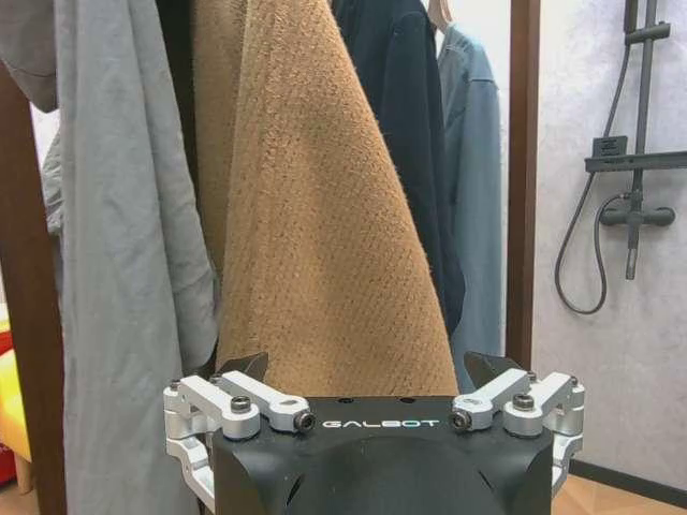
farther one between the point at (587, 215) and the point at (310, 117): The point at (587, 215)
sensor-to-point at (141, 37) distance: 0.6 ft
the point at (365, 120) z-depth: 0.7 ft
the point at (566, 82) camera range: 4.5 ft
dist the point at (543, 82) to the point at (587, 215): 1.5 ft
camera depth of the point at (588, 461): 5.0 ft
depth to the point at (543, 82): 4.6 ft
